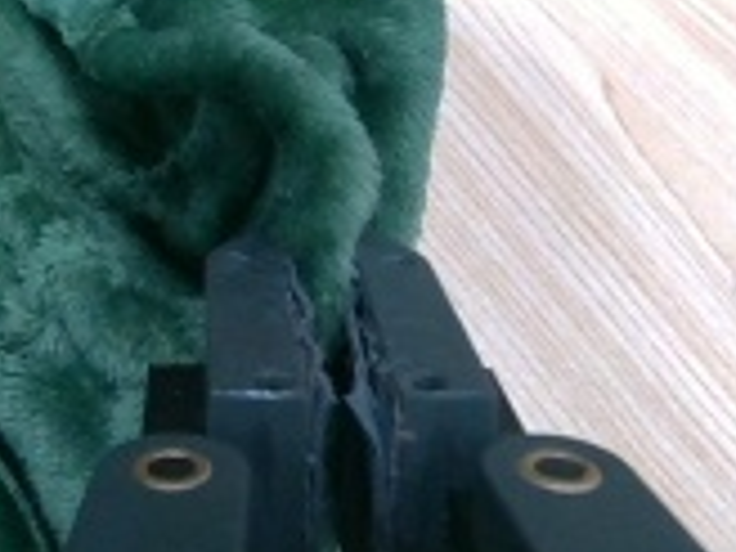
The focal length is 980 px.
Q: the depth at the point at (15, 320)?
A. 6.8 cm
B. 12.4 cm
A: B.
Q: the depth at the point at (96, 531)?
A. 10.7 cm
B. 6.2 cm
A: B.
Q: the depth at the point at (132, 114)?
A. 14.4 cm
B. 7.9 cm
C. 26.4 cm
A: A.
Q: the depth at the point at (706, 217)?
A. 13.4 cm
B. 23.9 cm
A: B.
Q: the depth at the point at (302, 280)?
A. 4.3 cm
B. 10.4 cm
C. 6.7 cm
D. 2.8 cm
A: B.
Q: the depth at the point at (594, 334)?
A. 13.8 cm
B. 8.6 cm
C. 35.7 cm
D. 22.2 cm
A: D.
